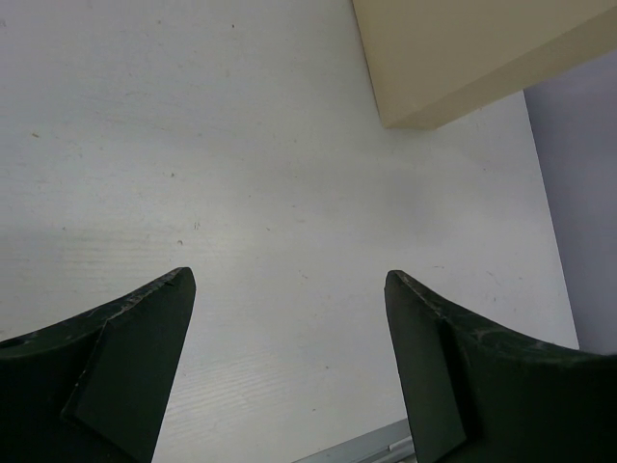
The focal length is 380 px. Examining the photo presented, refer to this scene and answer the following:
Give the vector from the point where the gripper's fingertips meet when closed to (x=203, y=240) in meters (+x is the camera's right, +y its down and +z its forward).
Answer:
(-0.075, -0.012, 0.162)

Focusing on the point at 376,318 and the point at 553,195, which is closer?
the point at 376,318

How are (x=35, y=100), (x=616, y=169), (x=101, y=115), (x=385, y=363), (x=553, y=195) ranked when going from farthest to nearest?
(x=553, y=195) → (x=616, y=169) → (x=385, y=363) → (x=101, y=115) → (x=35, y=100)

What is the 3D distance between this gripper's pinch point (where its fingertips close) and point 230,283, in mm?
178

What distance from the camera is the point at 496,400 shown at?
6.4 centimetres

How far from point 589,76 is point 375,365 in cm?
67.2

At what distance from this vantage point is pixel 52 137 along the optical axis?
10.41 inches

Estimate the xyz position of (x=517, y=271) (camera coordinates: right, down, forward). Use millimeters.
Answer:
(330, 55, 574)

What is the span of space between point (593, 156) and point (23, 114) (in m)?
0.82

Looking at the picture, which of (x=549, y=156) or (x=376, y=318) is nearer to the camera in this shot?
(x=376, y=318)

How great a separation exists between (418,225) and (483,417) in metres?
0.41

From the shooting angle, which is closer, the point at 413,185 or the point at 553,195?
the point at 413,185

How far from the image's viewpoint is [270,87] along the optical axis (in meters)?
0.38

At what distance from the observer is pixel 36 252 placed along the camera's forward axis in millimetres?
246

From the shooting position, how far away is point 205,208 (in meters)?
0.32

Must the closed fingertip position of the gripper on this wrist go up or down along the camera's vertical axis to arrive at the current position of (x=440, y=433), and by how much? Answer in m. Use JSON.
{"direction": "down", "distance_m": 0.031}

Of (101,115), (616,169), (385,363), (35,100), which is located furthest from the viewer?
(616,169)

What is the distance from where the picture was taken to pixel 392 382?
0.39m

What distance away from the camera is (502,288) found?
1.780 ft

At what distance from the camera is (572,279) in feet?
2.26

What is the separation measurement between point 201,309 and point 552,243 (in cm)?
63.5

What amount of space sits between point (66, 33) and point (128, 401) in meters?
0.30

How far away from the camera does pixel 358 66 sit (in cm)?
46.1

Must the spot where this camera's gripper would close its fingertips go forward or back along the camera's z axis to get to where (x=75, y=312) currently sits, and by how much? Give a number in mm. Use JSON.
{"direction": "forward", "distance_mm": 103}

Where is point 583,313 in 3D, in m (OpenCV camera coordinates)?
(0.512, 0.141, 0.677)

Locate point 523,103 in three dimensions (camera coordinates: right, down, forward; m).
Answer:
(0.415, -0.246, 0.700)

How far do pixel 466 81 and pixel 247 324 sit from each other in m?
0.32
